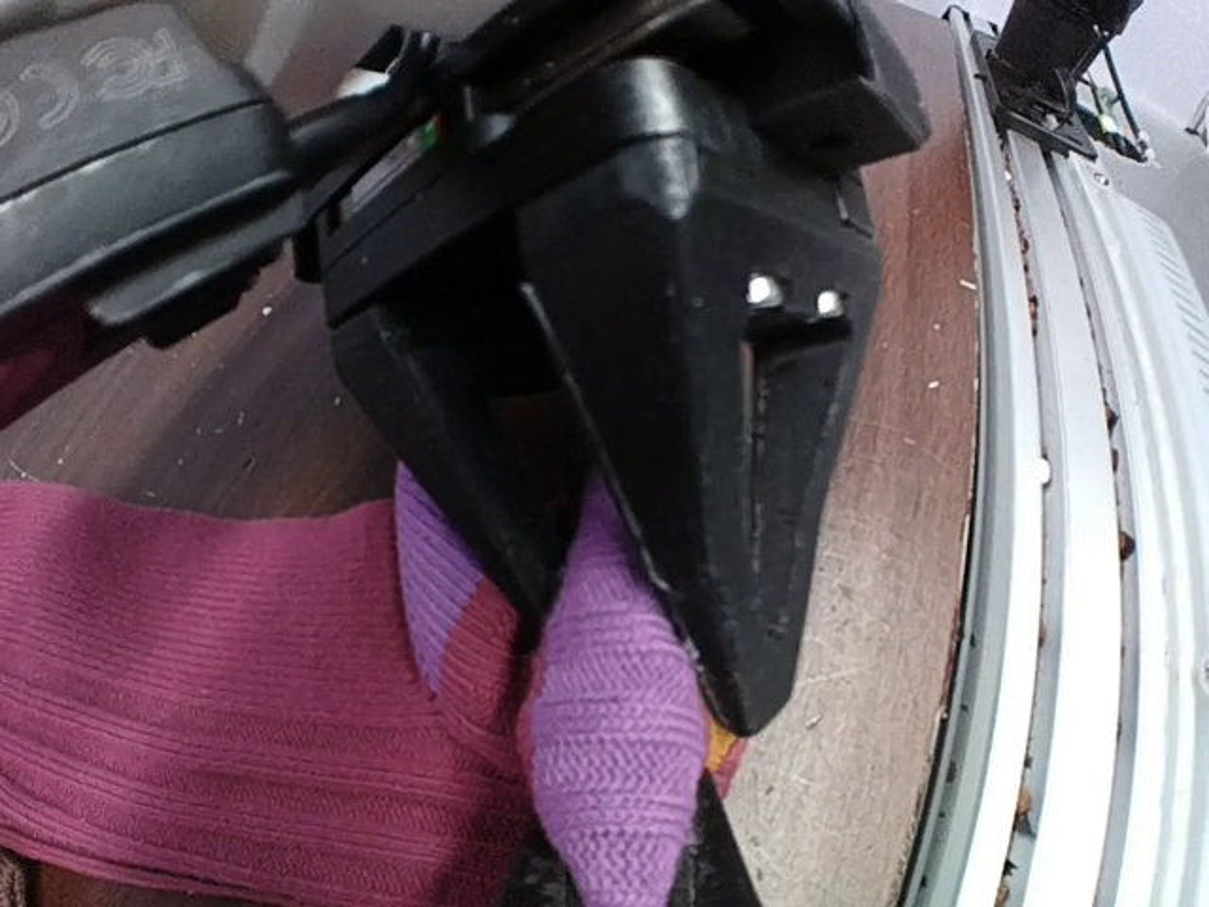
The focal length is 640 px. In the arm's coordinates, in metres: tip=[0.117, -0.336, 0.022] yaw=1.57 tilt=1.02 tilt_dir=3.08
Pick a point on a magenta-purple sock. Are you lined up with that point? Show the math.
Magenta-purple sock: pixel (614, 722)
Where the gripper would land, going straight down: (627, 797)
Gap right in the image ~ -0.004 m
Gap up in the image ~ 0.007 m
Image right, in the arm's axes = (cos(yaw), sin(yaw)) = (cos(1.57), sin(1.57)) = (0.001, 1.000)
Image up, in the arm's axes = (-sin(yaw), cos(yaw)) = (-1.000, 0.001)
Move = gap right * image right + gap up * image up = -0.004 * (0.001, 1.000) + 0.007 * (-1.000, 0.001) = (-0.007, -0.004) m
Target = tip + move = (0.117, -0.336) + (-0.007, -0.004) = (0.110, -0.340) m
Length of the move = sqrt((-0.007)**2 + (-0.004)**2) = 0.008 m
Lined up (within 0.02 m)? 0.008 < 0.02, so yes
